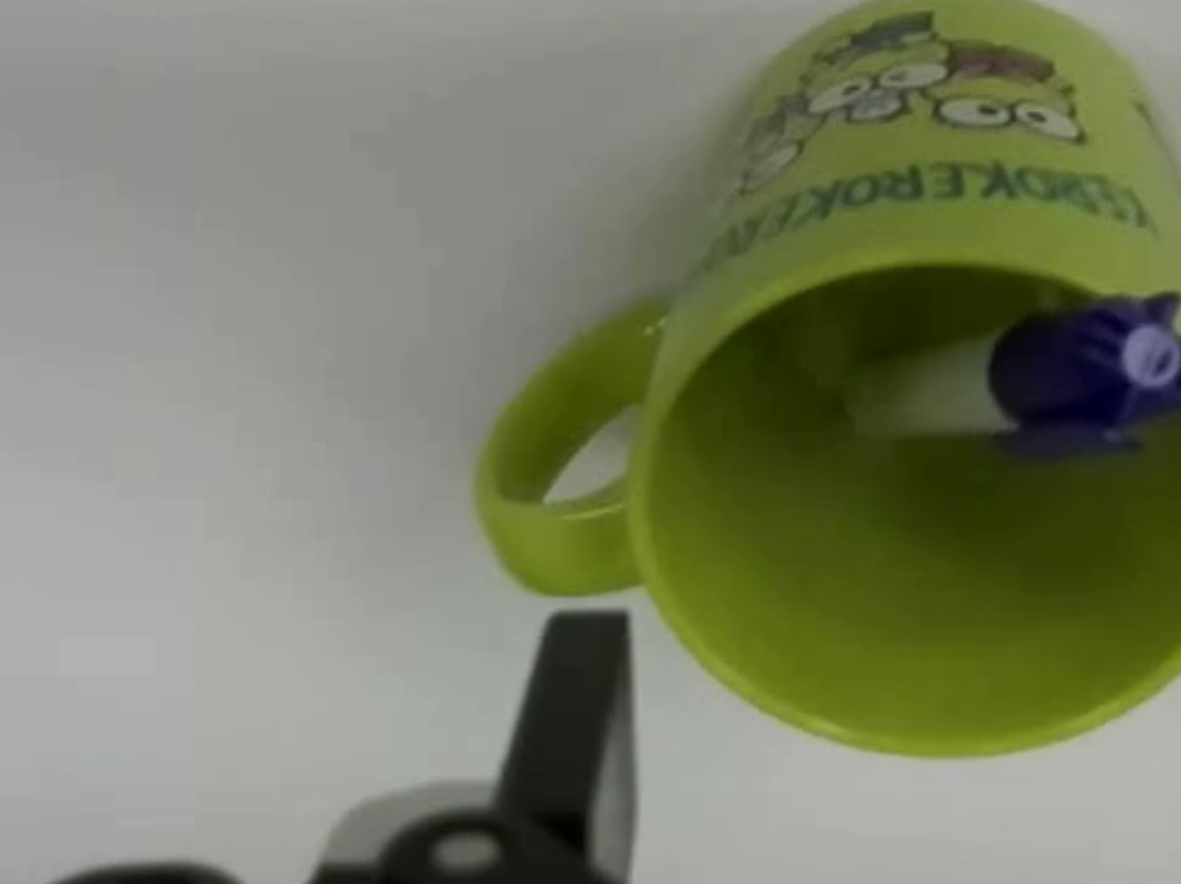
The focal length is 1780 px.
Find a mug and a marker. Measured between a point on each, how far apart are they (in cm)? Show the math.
Mug: at (944, 591), depth ~ 29.4 cm
Marker: at (1053, 384), depth ~ 22.1 cm
Difference across the image ~ 3.2 cm
Depth difference = 29.4 - 22.1 = 7.3 cm
Straight-line distance = sqrt(difference across the image**2 + depth difference**2) = sqrt(3.2**2 + 7.3**2) = 8.0 cm
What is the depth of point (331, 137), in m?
0.325
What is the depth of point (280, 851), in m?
0.440
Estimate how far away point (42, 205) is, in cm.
33.7
